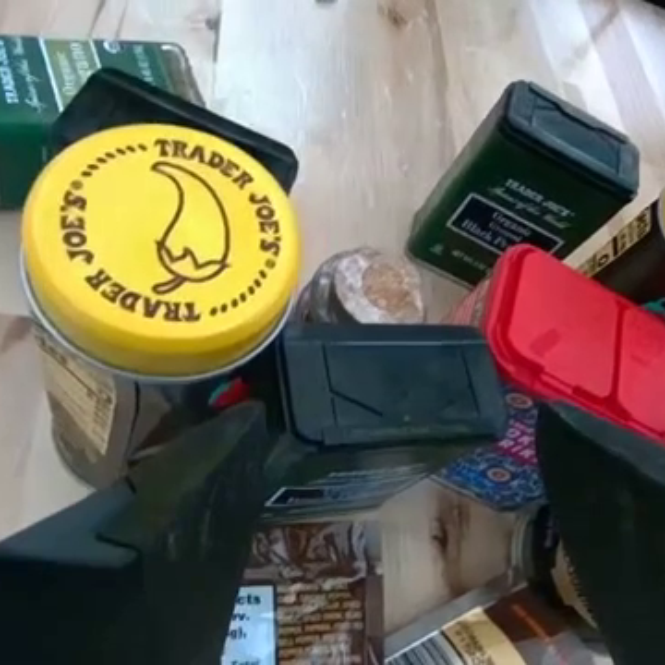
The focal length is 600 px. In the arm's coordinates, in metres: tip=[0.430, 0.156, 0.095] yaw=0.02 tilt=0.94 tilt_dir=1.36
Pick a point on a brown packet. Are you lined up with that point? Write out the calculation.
Brown packet: at (309, 617)
Going straight down, the gripper lands at: (291, 542)
Offset right in the picture ≈ 0.007 m
Offset up in the picture ≈ -0.021 m
Picture right, in the arm's axes = (cos(yaw), sin(yaw)) = (cos(0.02), sin(0.02)) = (1.000, 0.020)
Picture up, in the arm's axes = (-sin(yaw), cos(yaw)) = (-0.020, 1.000)
Move = offset right × picture right + offset up × picture up = 0.007 × (1.000, 0.020) + (-0.021) × (-0.020, 1.000) = (0.007, -0.021) m
New position = tip + move = (0.430, 0.156) + (0.007, -0.021) = (0.437, 0.135) m
Length of the move = √(0.007² + (-0.021)²) = 0.022 m
Lined up (within 0.02 m)? 0.022 ≥ 0.02, so no
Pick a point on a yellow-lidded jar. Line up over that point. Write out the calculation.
Yellow-lidded jar: at (157, 231)
Going straight down, the gripper lands at: (291, 542)
Offset right in the picture ≈ -0.048 m
Offset up in the picture ≈ 0.028 m
Picture right, in the arm's axes = (cos(yaw), sin(yaw)) = (cos(0.02), sin(0.02)) = (1.000, 0.020)
Picture up, in the arm's axes = (-sin(yaw), cos(yaw)) = (-0.020, 1.000)
Move = offset right × picture right + offset up × picture up = -0.048 × (1.000, 0.020) + 0.028 × (-0.020, 1.000) = (-0.049, 0.027) m
New position = tip + move = (0.430, 0.156) + (-0.049, 0.027) = (0.381, 0.183) m
Length of the move = √((-0.049)² + 0.027²) = 0.056 m
Lined up before moving (within 0.02 m)? 0.056 ≥ 0.02, so no
